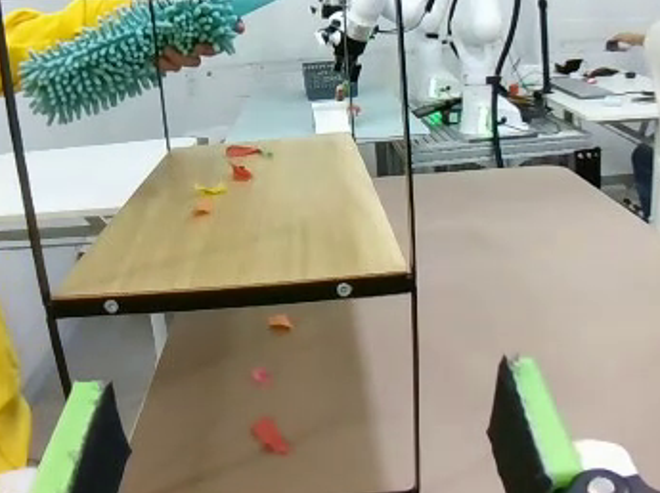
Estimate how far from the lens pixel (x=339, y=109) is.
207.6cm

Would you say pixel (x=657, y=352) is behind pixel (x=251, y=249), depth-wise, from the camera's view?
Yes

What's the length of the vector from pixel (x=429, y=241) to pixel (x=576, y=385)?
36.5cm

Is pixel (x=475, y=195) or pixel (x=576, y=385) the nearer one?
Pixel (x=576, y=385)

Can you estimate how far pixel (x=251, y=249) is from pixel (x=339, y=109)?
171.4cm

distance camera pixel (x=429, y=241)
87.4cm

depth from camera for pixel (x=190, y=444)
49.9cm

